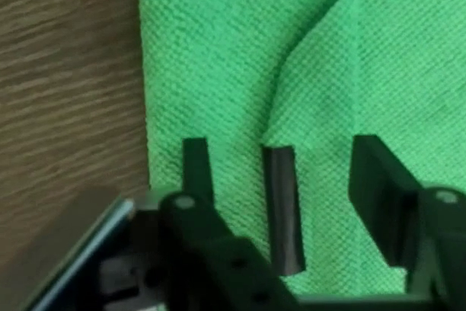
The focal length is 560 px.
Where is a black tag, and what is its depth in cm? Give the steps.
Location: (283, 210)
Edges: (276, 147), (289, 275)
Size in pixels = √((289 - 276)² + (275 - 147)²) = 129 px
Physical size ≈ 4.3 cm
Distance from the camera = focal length · physical size / size in pixels = 560 · 4.3 / 129 = 18.7 cm
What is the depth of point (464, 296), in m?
0.084
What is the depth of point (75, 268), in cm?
10.2
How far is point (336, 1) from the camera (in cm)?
16.6
